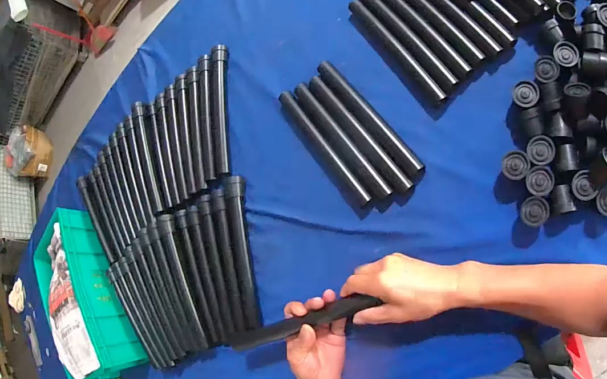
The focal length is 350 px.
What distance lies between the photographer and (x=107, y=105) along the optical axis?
848 mm

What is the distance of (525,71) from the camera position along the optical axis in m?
0.370

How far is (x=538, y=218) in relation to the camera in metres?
0.334

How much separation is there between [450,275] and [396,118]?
0.716ft

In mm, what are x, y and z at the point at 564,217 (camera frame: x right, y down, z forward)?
(303, 43, 327)

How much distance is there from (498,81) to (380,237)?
0.856 ft

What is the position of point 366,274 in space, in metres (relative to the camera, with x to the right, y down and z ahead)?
(0.069, 0.097, 0.384)

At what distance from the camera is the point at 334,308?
0.432m

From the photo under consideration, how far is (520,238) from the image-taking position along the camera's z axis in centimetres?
36.2

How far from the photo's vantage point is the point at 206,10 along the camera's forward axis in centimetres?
67.4

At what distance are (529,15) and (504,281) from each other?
34.1 cm

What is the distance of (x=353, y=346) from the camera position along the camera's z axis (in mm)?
452

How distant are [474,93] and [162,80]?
2.114 ft

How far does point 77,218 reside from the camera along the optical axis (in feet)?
2.313

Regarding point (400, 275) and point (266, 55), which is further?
point (266, 55)

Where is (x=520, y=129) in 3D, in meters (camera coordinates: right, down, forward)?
(0.263, -0.069, 0.362)

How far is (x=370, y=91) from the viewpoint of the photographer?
46.8 centimetres

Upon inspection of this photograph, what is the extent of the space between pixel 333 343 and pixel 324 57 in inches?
16.62

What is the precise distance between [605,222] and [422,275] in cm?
23.6
